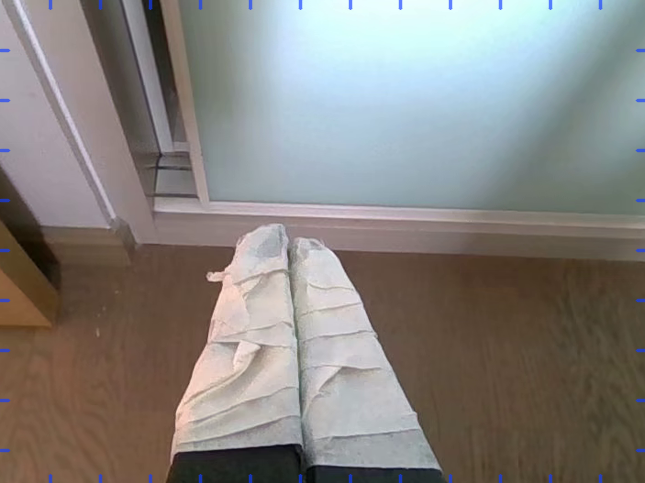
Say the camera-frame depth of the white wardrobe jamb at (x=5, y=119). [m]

about 0.530 metres

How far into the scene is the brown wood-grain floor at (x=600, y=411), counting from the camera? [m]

about 0.739 metres

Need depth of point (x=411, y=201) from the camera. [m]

about 0.754 metres

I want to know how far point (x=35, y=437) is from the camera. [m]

about 0.636 metres

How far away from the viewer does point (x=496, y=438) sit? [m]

about 0.709 metres

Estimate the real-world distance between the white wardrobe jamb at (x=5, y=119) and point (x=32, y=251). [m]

about 0.244 metres

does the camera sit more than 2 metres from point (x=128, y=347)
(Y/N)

N

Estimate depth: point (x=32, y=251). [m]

about 0.722 metres

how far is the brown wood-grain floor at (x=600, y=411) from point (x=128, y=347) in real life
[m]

about 0.563 metres

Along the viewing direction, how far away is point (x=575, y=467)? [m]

about 0.703 metres

